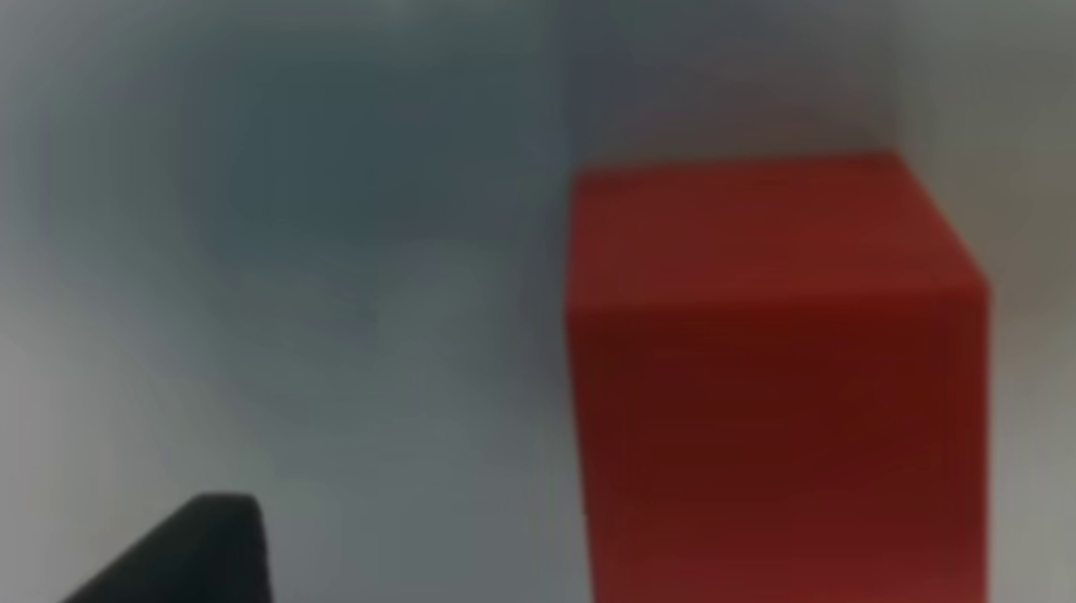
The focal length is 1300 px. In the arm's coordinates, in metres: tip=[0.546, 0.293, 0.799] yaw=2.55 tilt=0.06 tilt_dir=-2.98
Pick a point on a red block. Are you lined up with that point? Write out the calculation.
Red block: pixel (772, 400)
Where the gripper would land: (697, 509)
Offset right in the picture ≈ 0.007 m
Offset up in the picture ≈ 0.011 m
Picture right, in the arm's axes = (cos(yaw), sin(yaw)) = (cos(2.55), sin(2.55)) = (-0.830, 0.558)
Picture up, in the arm's axes = (-sin(yaw), cos(yaw)) = (-0.558, -0.830)
Move = offset right · picture right + offset up · picture up = 0.007 · (-0.830, 0.558) + 0.011 · (-0.558, -0.830) = (-0.012, -0.005) m
Target = tip + move = (0.546, 0.293) + (-0.012, -0.005) = (0.534, 0.288) m
Length of the move = √((-0.012)² + (-0.005)²) = 0.013 m
Lined up (within 0.02 m)? 0.013 < 0.02, so yes
